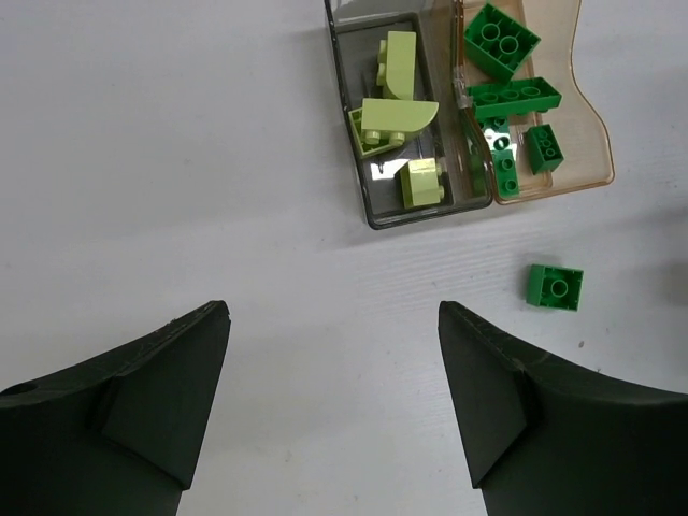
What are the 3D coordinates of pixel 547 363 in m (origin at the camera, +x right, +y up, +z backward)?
(0.042, -0.021, -0.087)

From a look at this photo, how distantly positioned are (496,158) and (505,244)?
0.219 feet

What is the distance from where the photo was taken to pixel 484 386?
3.89 inches

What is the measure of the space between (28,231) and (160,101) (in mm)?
138

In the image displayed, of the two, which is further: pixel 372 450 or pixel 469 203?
pixel 372 450

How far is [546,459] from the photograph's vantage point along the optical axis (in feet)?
0.23

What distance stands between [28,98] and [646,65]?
0.47 metres

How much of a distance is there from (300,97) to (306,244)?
0.11 metres

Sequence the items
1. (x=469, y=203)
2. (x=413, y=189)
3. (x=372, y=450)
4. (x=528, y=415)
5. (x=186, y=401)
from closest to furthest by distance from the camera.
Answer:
(x=528, y=415) < (x=186, y=401) < (x=469, y=203) < (x=413, y=189) < (x=372, y=450)

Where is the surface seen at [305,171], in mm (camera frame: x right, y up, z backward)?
(-31, 70, -317)

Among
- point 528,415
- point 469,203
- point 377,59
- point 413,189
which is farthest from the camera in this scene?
point 377,59

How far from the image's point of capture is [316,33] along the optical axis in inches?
12.23

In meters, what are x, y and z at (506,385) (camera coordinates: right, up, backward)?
(0.032, -0.025, -0.085)

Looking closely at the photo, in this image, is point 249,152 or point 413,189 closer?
point 413,189

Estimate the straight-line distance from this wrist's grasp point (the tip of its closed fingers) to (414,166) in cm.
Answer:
16.9

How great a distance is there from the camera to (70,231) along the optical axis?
1.019 feet

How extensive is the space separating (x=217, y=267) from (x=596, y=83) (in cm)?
32.5

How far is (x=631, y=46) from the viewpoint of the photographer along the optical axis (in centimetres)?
32.4

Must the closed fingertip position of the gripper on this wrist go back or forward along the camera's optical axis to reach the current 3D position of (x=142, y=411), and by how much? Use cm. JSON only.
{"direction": "back", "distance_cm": 6.0}

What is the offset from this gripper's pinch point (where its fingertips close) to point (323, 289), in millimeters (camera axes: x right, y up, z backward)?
(-13, -3, -174)

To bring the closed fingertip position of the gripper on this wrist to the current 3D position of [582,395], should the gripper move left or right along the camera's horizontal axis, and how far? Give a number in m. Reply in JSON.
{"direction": "right", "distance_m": 0.042}

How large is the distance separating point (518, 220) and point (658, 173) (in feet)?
0.39

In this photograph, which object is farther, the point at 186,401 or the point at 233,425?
the point at 233,425

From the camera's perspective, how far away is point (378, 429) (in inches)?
13.07

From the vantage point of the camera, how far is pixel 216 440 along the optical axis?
32.6 cm

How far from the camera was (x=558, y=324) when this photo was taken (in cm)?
33.4

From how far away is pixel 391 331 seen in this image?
32.8 cm
